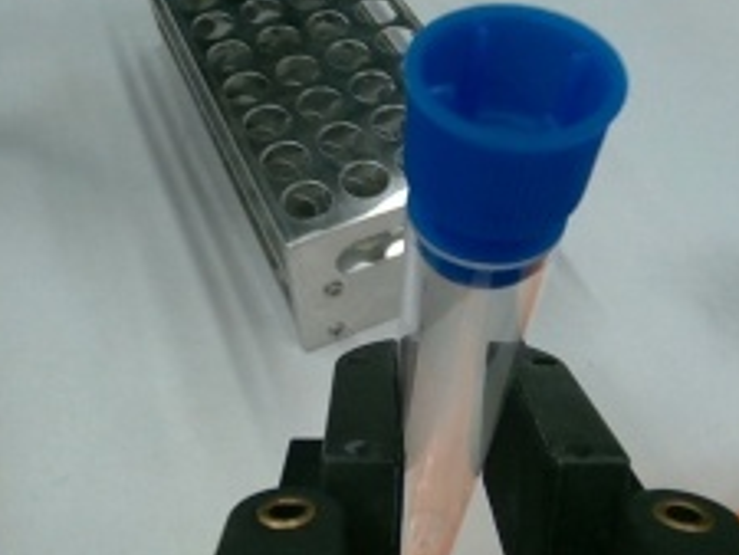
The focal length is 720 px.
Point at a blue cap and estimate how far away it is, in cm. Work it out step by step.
Pixel: (514, 73)
Edges: (515, 8), (515, 264)
Size in the image = 264 - 8 = 256 px
True size ≈ 1.9 cm
Distance = focal length * true size / size in the image = 720 * 1.9 / 256 = 5.3 cm
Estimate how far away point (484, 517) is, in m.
0.28
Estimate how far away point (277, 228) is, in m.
0.26
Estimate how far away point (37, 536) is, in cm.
28.0
